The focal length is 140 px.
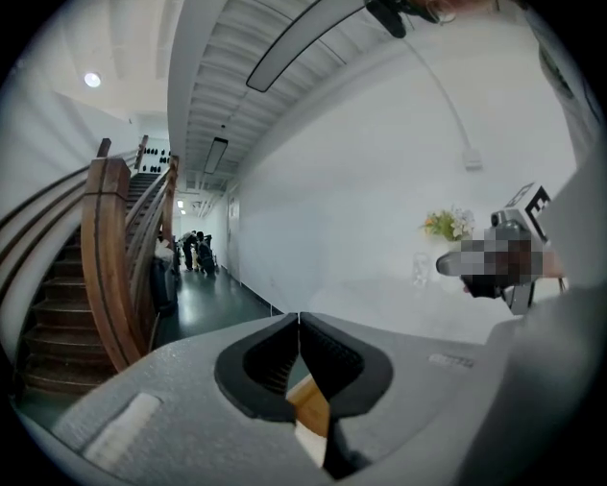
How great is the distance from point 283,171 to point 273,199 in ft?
1.18

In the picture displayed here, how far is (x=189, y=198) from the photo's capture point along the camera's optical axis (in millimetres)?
3561

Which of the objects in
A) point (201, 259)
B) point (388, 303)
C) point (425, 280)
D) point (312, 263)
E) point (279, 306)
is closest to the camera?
point (425, 280)

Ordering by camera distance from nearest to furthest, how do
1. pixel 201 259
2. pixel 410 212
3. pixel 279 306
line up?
pixel 410 212
pixel 279 306
pixel 201 259

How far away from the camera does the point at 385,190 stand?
76.3cm

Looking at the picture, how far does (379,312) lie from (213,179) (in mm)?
4240

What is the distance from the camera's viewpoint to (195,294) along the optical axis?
6.896 ft

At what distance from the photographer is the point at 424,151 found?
0.57 meters

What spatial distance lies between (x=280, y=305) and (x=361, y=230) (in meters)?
1.27

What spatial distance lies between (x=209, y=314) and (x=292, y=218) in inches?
64.04

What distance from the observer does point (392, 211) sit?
0.74 m

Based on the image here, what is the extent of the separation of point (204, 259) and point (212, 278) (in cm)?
77.6

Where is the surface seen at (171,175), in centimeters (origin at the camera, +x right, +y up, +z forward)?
(-220.3, 113.2, 177.8)

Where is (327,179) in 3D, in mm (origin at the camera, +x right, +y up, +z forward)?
(194, 505, 1085)

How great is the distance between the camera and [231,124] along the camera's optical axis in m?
1.64

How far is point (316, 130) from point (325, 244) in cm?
106.3

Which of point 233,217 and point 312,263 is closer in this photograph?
point 312,263

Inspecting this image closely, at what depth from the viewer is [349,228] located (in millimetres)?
960

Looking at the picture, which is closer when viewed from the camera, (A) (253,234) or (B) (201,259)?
(A) (253,234)

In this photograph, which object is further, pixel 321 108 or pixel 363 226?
pixel 321 108

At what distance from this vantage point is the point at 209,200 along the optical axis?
3.81 meters

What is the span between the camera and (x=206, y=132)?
166.7 cm

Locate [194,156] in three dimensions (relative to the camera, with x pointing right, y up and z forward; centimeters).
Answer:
(-218.6, 175.2, 223.7)
